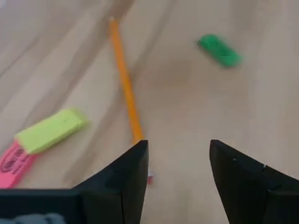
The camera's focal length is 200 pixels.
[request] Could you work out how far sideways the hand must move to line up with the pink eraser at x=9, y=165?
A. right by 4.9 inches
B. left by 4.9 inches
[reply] B
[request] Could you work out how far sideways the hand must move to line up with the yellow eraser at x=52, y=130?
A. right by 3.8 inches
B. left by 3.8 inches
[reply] B
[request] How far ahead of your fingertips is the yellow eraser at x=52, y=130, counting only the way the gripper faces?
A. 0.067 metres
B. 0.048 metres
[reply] B
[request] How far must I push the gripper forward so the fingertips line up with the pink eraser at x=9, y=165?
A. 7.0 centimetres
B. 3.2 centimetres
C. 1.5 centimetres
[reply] B
